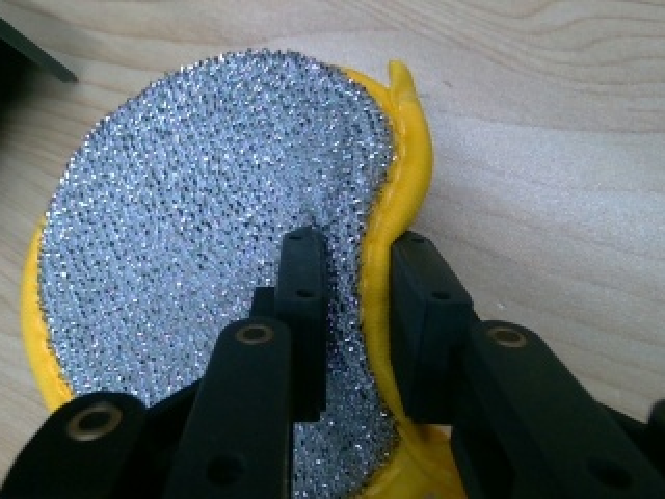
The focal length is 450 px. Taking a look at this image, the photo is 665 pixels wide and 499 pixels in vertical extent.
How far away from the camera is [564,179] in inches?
4.86

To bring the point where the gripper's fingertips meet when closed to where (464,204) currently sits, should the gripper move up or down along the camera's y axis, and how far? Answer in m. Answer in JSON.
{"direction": "up", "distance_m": 0.019}

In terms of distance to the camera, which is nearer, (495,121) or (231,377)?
(231,377)

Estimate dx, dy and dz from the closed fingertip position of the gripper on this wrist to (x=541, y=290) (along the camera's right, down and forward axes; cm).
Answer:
(5.0, 0.4, 0.8)

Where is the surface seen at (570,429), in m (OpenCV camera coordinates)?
(0.028, 0.021, 0.054)

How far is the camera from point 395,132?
0.322 feet

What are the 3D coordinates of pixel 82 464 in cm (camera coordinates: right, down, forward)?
(-2.8, 2.4, 4.9)

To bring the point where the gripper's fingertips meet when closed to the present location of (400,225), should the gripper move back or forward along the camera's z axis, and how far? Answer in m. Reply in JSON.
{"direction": "back", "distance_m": 0.018}

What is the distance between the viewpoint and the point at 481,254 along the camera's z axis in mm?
124

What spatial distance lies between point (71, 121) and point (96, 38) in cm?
3.0

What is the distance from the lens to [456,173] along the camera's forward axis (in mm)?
128

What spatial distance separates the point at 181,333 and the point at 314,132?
0.171 feet

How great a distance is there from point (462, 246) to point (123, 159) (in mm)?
90

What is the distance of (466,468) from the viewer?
0.234ft

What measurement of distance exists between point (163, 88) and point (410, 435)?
9.4 cm

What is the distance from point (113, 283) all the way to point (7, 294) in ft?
0.234

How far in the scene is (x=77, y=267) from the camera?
103 mm

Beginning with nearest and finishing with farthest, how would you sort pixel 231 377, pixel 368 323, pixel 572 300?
pixel 231 377 < pixel 368 323 < pixel 572 300

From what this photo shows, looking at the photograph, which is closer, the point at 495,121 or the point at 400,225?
the point at 400,225

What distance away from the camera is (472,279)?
4.86 inches

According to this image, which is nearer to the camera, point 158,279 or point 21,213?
point 158,279

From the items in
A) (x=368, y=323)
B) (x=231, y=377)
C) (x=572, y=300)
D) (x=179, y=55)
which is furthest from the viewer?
(x=179, y=55)

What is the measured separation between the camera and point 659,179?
0.120m

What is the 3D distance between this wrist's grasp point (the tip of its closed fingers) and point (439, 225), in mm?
32

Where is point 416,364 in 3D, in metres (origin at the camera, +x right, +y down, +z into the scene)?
(0.014, 0.020, 0.077)

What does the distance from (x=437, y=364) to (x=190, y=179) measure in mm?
65

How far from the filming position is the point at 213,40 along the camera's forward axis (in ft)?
0.471
